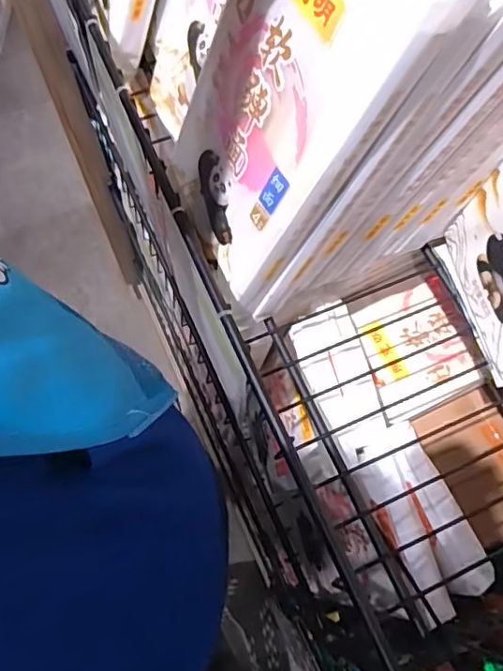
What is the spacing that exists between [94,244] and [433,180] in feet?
4.707

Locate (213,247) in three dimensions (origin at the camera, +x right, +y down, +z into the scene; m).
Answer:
(-0.029, -0.064, 0.385)

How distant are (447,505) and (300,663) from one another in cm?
100.9

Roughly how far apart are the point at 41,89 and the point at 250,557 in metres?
1.662

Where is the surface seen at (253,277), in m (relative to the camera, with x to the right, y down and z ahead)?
(0.001, -0.039, 0.359)

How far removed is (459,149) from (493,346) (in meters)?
0.166

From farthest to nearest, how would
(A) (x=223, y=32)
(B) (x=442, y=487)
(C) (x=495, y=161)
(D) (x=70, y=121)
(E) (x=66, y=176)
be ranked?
(E) (x=66, y=176)
(D) (x=70, y=121)
(B) (x=442, y=487)
(C) (x=495, y=161)
(A) (x=223, y=32)

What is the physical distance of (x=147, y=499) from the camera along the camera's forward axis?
27.5 cm

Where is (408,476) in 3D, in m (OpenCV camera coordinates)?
(0.122, 0.109, 0.415)

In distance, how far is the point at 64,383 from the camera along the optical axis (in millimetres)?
221

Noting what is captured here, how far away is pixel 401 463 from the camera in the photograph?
42.1 centimetres

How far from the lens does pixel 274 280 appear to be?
1.215 feet

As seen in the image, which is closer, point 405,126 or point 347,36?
point 347,36

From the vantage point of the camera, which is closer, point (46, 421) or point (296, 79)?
point (46, 421)

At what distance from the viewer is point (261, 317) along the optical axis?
41.4 centimetres

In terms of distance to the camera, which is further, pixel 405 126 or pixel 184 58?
pixel 184 58

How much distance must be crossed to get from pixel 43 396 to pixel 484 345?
1.123 feet

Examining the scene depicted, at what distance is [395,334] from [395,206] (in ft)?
0.676

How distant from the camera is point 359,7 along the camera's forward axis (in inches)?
8.87

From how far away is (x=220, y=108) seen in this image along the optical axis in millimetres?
340

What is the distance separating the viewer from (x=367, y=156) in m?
0.281

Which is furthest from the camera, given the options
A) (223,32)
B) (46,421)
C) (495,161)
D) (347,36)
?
(495,161)

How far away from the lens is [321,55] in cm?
25.1
